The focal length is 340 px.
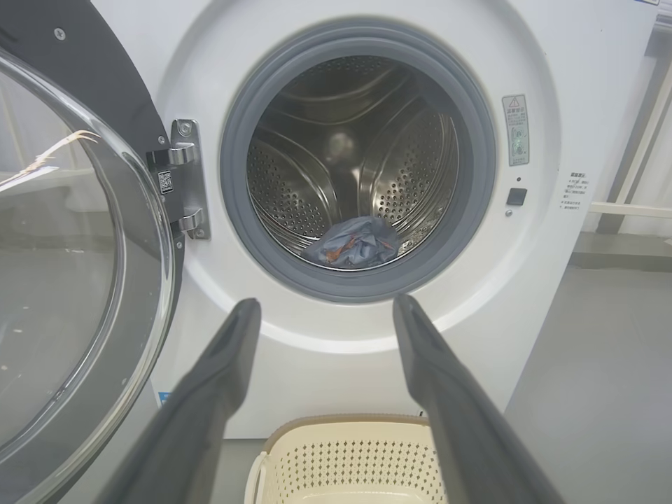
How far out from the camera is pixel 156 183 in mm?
337

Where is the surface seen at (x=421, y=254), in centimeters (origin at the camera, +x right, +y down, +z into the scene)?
(12.3, 0.4, 49.4)

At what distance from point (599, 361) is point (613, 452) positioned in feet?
1.01

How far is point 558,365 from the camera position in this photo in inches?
33.16

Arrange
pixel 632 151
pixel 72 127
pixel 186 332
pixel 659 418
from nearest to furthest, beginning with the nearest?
pixel 72 127 → pixel 186 332 → pixel 659 418 → pixel 632 151

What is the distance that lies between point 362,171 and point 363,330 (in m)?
0.40

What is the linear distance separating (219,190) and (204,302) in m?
0.15

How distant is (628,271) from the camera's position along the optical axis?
1.39 m

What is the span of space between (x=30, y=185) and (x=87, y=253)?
68mm

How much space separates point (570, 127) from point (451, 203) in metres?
0.16

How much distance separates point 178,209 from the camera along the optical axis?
0.37 metres

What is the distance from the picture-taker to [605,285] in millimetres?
1269

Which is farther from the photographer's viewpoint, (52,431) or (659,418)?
(659,418)

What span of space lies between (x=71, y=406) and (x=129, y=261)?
5.10 inches

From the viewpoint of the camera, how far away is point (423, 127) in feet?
2.42

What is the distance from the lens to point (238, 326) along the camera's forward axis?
0.293 feet

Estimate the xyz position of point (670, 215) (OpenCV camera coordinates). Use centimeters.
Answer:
(144.5, -16.2, 142.1)

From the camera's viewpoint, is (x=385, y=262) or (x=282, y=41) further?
(x=385, y=262)

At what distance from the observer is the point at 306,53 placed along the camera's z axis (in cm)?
36.2

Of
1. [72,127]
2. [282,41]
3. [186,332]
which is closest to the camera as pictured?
[72,127]

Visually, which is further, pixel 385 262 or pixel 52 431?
pixel 385 262

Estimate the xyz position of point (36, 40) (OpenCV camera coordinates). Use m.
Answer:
(-0.198, -0.141, 0.220)

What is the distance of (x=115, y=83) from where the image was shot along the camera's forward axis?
28.0 centimetres
